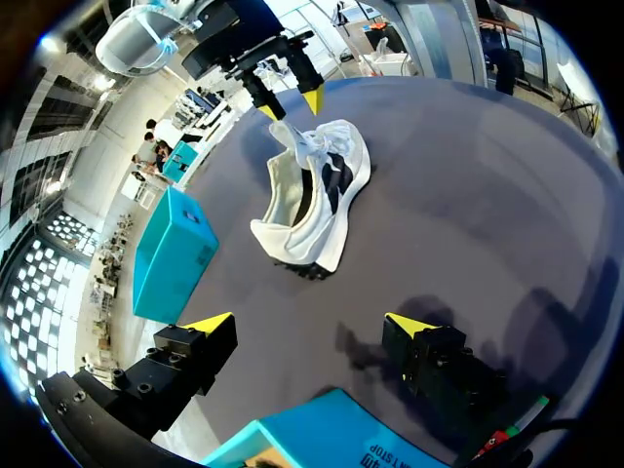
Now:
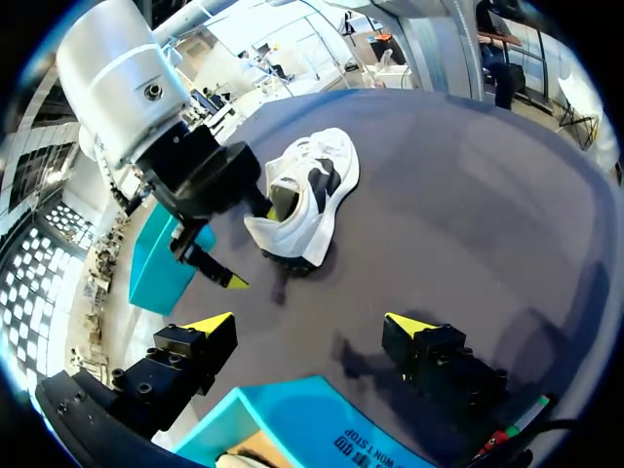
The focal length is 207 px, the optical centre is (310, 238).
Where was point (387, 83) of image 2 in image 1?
[385, 71]
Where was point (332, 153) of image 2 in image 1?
[342, 147]
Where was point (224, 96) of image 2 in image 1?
[219, 93]
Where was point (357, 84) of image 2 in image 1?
[354, 74]
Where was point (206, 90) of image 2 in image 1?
[200, 89]
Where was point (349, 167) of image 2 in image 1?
[360, 161]
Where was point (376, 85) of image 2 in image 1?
[374, 74]
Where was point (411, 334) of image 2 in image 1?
on the gripper
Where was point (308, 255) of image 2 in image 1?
[322, 261]
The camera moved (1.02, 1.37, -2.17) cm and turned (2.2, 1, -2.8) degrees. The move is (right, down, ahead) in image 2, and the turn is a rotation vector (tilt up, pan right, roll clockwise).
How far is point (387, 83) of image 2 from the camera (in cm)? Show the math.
Match in image 1: (385, 71)
Lens distortion: too large to triangulate
Depth: about 173.4 cm
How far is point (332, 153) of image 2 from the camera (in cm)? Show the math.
Match in image 1: (342, 147)
Lens distortion: too large to triangulate
Depth: about 32.9 cm
